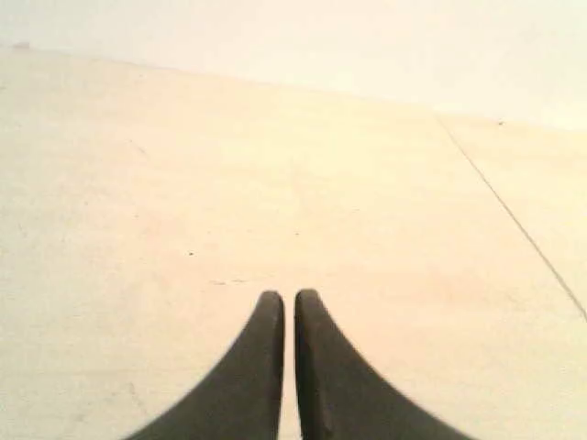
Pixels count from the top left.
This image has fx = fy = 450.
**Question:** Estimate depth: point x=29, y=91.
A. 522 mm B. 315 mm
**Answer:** A.

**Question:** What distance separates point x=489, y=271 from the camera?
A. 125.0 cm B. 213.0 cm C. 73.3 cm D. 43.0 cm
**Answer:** D.

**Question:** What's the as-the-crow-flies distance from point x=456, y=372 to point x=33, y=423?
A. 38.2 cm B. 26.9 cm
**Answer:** B.

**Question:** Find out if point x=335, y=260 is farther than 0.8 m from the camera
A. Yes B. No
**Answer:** B.

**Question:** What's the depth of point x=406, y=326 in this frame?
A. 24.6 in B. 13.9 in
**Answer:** B.

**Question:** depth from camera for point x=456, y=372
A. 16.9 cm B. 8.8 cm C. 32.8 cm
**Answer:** C.

